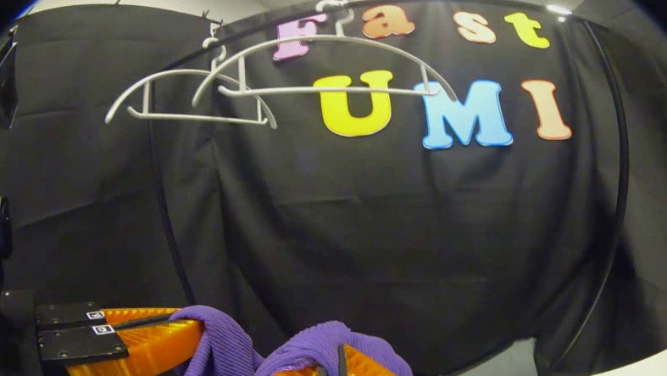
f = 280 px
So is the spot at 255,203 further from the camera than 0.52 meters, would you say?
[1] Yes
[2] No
1
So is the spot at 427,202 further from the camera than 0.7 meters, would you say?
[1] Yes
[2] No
1
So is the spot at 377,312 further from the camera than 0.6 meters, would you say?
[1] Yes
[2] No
1
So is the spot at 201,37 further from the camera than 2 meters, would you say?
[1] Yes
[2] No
2
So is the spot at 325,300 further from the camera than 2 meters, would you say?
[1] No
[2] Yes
1
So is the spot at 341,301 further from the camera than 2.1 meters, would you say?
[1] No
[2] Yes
1
